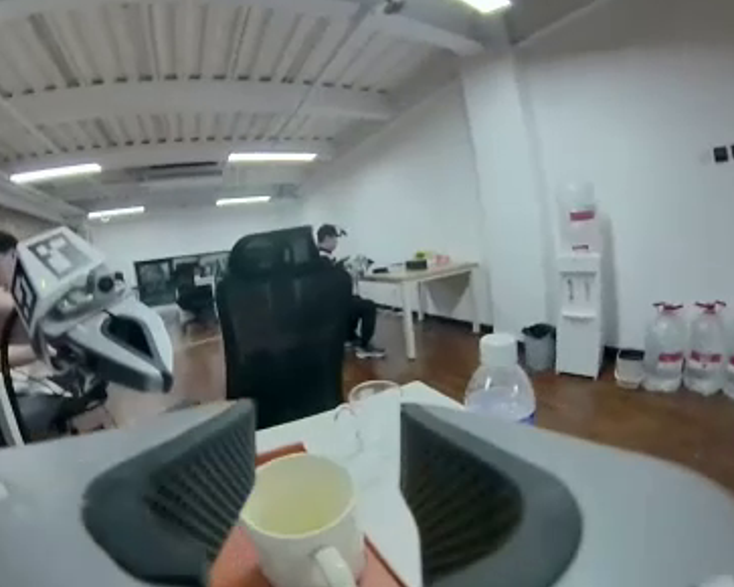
The z-distance from the camera to the mug seen at (300, 525) is 0.8 ft.
The distance between the lens and pixel (259, 365) is 3.3 ft.
As the crow flies, the mug seen at (300, 525) to pixel (415, 35) is 9.1 ft.
From the viewpoint of this photo, pixel (490, 160) is 8.1 ft away.
